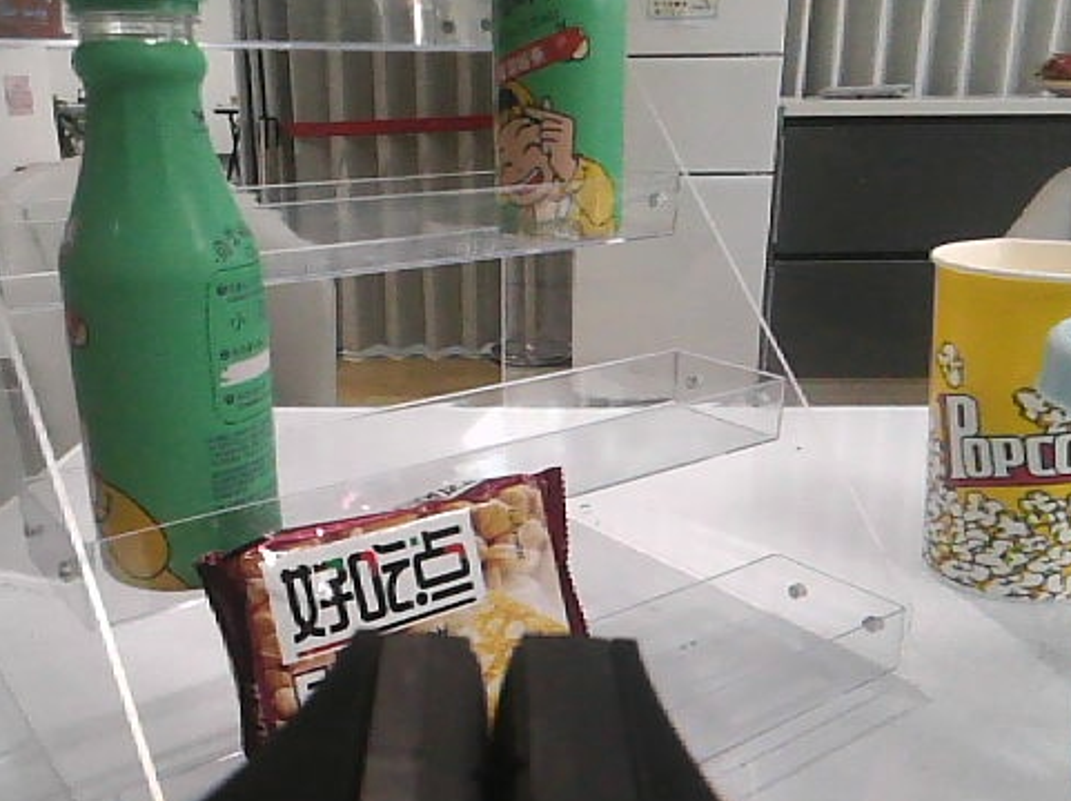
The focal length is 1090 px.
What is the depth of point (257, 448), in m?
0.384
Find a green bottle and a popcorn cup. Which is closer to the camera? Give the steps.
Green bottle: at (161, 268), depth ~ 34.6 cm
Popcorn cup: at (1011, 457), depth ~ 56.0 cm
Comparison: 34.6 < 56.0
Answer: green bottle
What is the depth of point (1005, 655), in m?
0.536
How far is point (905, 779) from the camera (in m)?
0.443
